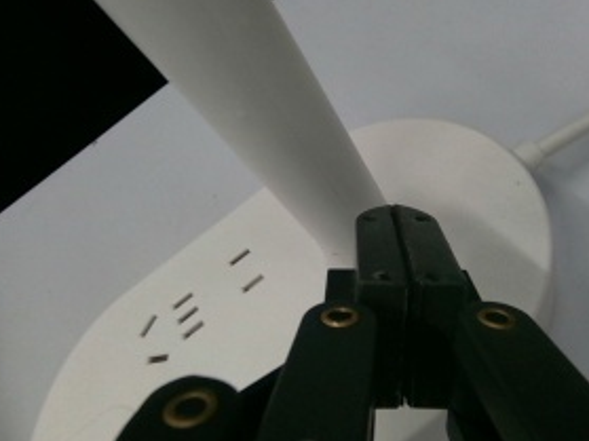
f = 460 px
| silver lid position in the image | Silver lid not found. |
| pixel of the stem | <248, 104> |
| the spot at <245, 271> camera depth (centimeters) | 15.5 |
